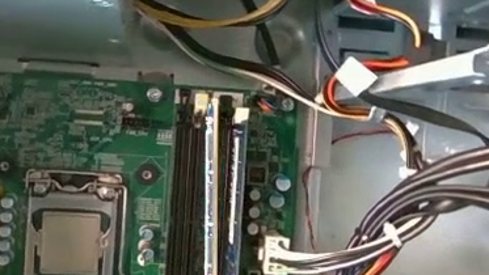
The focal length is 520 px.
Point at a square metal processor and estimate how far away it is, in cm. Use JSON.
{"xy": [70, 236], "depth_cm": 27.0}
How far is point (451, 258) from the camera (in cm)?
31.4
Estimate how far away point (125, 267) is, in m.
0.278
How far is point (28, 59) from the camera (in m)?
0.280
